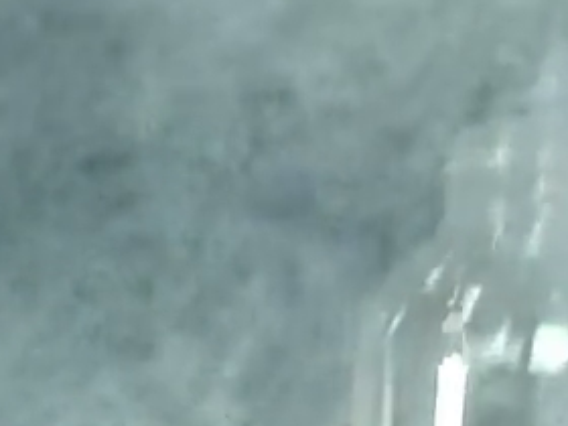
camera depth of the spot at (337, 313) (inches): 5.9
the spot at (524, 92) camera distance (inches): 5.7
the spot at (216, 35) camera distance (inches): 5.6
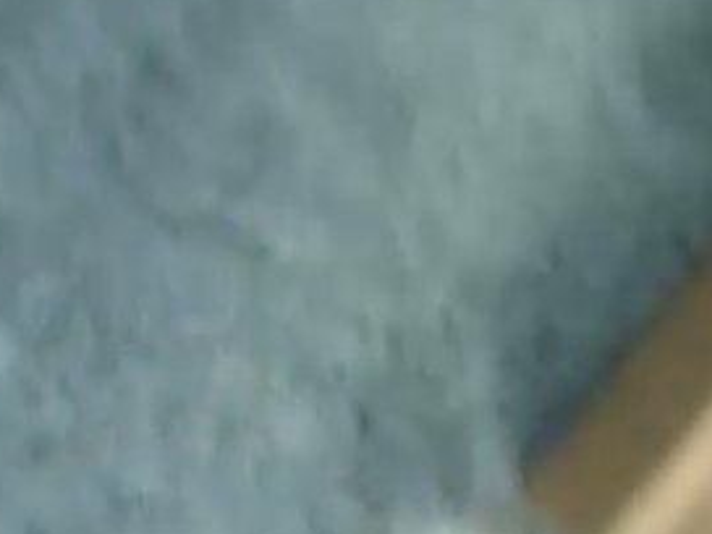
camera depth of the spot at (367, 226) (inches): 7.3
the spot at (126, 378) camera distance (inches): 7.2
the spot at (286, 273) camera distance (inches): 7.2
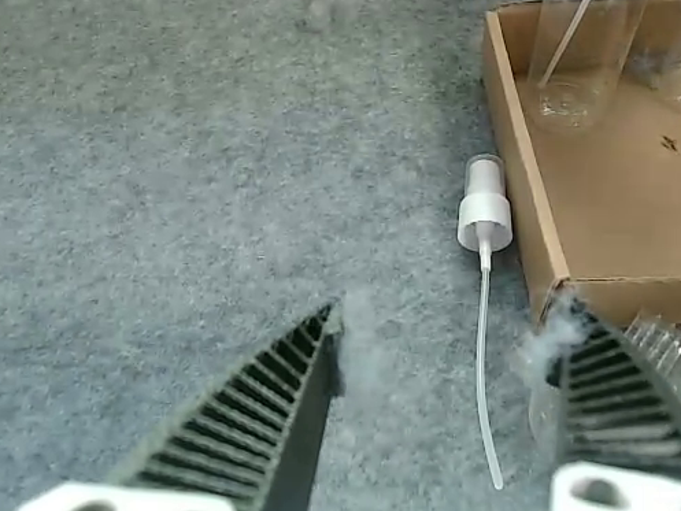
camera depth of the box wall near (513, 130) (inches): 9.9
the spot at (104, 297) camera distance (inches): 10.7
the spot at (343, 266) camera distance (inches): 10.6
